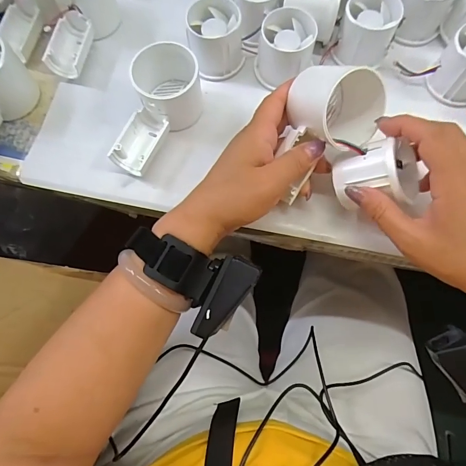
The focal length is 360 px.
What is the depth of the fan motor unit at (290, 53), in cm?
34.7
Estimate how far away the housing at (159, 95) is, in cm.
33.4
